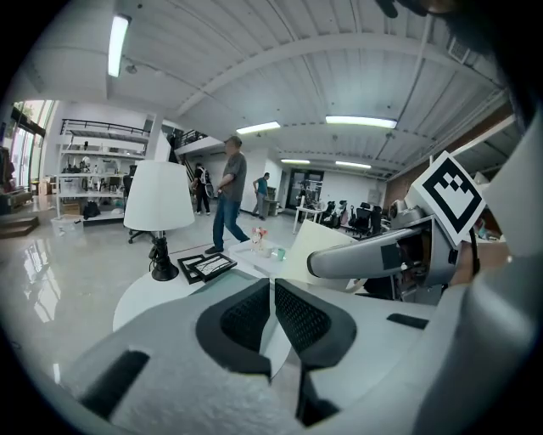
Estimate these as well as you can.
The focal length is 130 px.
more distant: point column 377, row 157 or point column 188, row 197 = Point column 377, row 157
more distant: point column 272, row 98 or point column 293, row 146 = Point column 293, row 146
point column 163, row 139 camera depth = 3.41 metres
